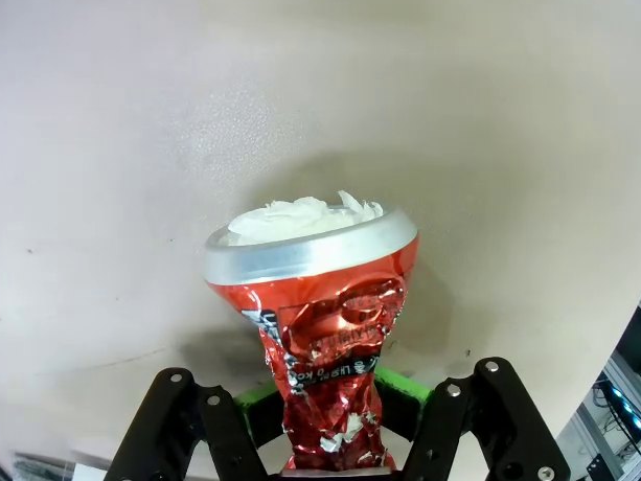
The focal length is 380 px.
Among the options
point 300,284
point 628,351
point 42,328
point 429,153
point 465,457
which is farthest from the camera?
point 628,351

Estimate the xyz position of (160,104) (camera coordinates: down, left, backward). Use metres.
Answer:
(-0.038, 0.045, -0.095)

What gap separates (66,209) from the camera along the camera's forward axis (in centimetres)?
10.8

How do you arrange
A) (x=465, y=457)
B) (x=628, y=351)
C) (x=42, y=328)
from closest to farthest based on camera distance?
(x=42, y=328) < (x=465, y=457) < (x=628, y=351)

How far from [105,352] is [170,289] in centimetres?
5.1

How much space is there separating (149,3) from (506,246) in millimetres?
135

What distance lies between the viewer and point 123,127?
0.10m

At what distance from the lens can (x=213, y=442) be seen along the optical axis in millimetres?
85

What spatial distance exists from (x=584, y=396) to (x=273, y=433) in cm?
17.5

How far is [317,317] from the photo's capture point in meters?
0.08

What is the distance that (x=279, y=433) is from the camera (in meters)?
0.12

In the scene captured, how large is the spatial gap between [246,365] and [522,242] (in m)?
0.11

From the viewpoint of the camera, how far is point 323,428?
3.57 inches

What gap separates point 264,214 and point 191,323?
60 millimetres

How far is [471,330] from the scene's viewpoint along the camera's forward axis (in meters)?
0.14

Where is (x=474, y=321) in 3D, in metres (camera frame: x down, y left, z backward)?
(0.031, -0.058, -0.133)

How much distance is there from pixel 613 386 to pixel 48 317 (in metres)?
1.50

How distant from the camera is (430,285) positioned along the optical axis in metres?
0.12

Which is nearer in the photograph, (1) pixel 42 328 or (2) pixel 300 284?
(2) pixel 300 284

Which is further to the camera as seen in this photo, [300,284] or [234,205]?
[234,205]

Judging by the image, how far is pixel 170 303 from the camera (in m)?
0.12

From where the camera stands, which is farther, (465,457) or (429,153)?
(465,457)

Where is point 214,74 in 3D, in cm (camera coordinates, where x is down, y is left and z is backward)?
(-4.5, 2.9, -9.3)
